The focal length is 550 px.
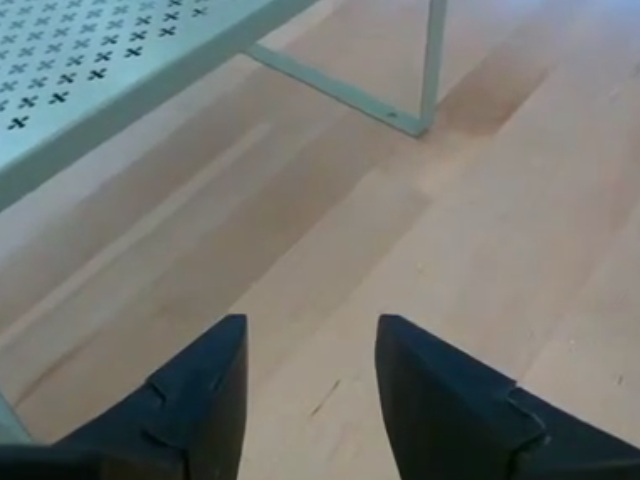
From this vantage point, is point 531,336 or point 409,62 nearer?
point 531,336

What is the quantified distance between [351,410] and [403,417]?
0.589 ft

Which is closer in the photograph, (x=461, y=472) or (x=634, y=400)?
(x=461, y=472)

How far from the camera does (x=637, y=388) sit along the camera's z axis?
26.6 centimetres

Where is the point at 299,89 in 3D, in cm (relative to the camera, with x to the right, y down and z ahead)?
(-1.7, -11.5, 42.0)

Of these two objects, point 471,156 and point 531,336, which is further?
point 471,156

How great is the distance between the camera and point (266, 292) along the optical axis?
1.003 ft

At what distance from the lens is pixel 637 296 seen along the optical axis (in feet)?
0.973

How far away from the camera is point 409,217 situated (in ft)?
1.103

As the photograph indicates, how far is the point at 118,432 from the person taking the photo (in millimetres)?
58

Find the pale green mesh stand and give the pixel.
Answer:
(20, 89)

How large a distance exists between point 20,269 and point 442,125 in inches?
11.61

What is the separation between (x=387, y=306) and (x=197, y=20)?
0.568 feet

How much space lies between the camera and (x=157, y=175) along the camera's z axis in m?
0.369

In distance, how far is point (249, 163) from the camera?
0.372 metres

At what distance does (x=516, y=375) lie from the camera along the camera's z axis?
272 millimetres

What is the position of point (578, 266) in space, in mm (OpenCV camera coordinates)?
(139, 14, 310)

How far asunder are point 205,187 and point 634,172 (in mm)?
266
